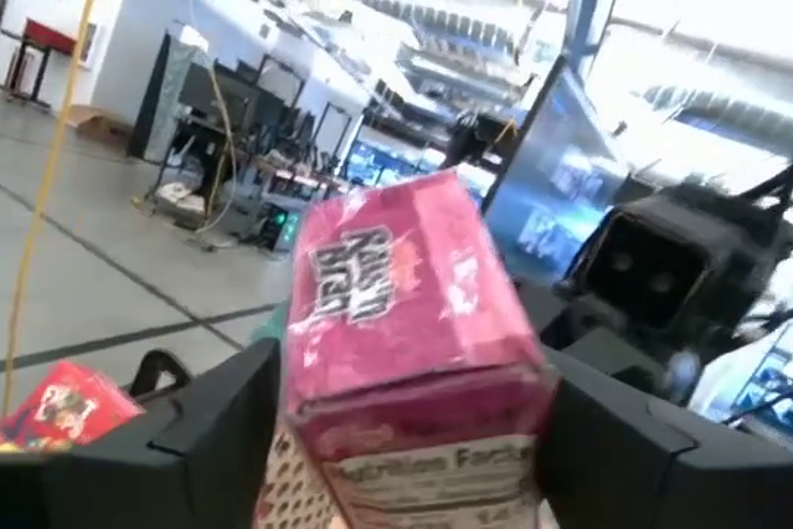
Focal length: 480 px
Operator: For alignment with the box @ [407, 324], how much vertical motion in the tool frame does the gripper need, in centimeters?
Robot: Up 1.7 centimeters.
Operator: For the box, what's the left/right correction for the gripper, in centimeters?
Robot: Right 0.1 centimeters.
